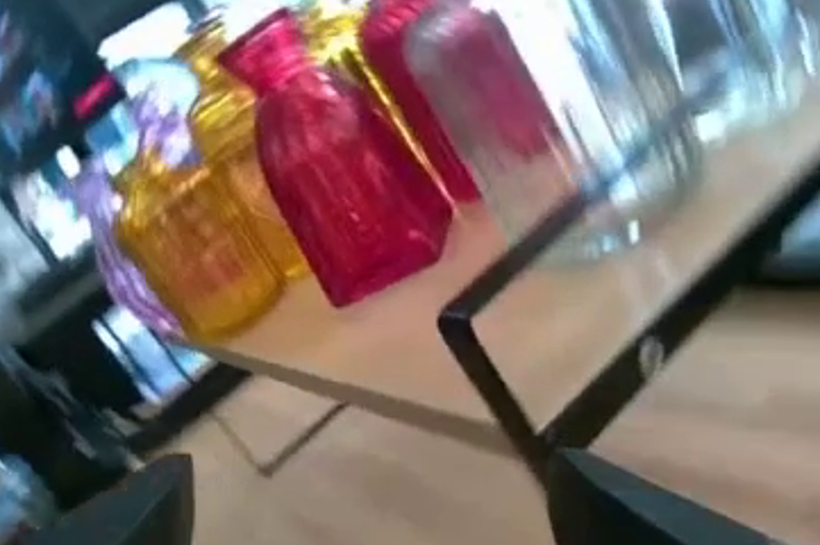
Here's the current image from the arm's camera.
Q1. In this photo, would you say the red vase located at (364, 205) is down or up from the ribbed yellow vase located at (328, 17)?
A1. down

Q2. The gripper's maximum opening is 3 cm. Is the red vase located at (364, 205) narrow enough to go between the fingers? True or false?
A2. false

